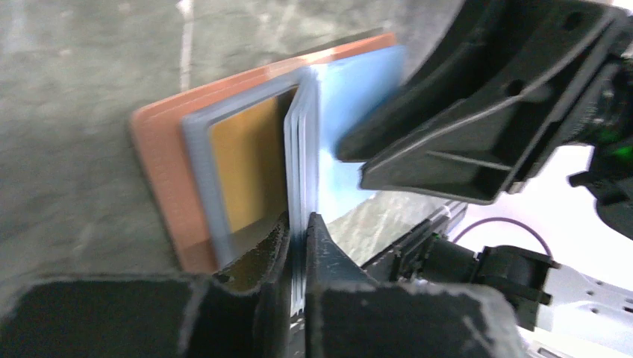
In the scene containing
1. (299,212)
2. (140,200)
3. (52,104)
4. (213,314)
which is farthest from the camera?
(299,212)

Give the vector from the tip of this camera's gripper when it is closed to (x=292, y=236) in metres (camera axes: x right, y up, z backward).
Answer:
(-0.002, -0.002, 0.034)

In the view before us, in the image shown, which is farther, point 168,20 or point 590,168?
point 590,168

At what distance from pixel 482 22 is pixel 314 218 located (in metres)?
0.134

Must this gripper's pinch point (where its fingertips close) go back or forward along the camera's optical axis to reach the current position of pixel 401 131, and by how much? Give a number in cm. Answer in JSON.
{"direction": "forward", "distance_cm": 3.3}

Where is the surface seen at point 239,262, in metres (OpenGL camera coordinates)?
(-0.021, -0.022, -0.088)

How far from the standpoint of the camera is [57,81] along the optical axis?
8.1 cm

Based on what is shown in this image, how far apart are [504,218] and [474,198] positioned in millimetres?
552

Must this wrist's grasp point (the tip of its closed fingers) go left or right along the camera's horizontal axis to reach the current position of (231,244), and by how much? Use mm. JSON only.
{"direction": "left", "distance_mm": 32}

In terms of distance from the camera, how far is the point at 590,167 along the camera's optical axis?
221 mm

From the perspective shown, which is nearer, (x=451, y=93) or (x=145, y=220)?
(x=145, y=220)

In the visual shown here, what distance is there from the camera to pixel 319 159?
163mm

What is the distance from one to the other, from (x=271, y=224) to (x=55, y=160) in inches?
3.58

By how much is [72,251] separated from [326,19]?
138 millimetres

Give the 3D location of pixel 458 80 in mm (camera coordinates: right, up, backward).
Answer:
(79, 55, -176)

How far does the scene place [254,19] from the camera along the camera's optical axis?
0.122m

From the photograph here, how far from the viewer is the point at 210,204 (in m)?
0.126

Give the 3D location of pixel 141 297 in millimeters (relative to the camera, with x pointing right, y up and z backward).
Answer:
(-18, -12, -33)

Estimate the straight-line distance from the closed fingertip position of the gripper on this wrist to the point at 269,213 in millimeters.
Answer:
17

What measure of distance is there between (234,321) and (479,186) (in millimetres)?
171

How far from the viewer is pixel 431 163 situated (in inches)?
6.47

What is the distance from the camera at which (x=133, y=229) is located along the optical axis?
0.359 feet

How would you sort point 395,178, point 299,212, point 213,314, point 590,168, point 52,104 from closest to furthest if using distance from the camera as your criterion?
point 213,314
point 52,104
point 299,212
point 395,178
point 590,168

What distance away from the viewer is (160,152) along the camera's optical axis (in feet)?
0.349

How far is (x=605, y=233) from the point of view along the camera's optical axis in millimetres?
538

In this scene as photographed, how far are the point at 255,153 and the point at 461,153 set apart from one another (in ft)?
0.340
